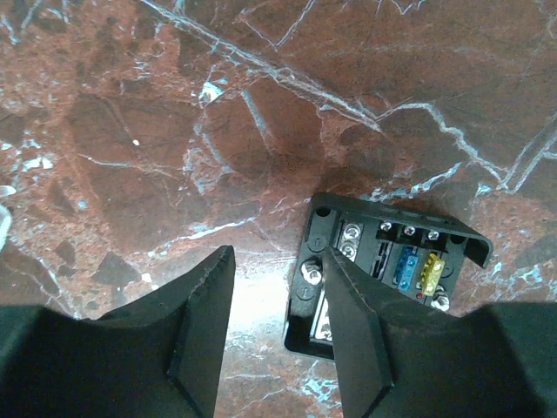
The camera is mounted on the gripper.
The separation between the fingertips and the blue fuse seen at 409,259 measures 7.5 cm.
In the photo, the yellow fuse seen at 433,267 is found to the right of the gripper.
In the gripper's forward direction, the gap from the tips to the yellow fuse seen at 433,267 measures 0.7 cm.
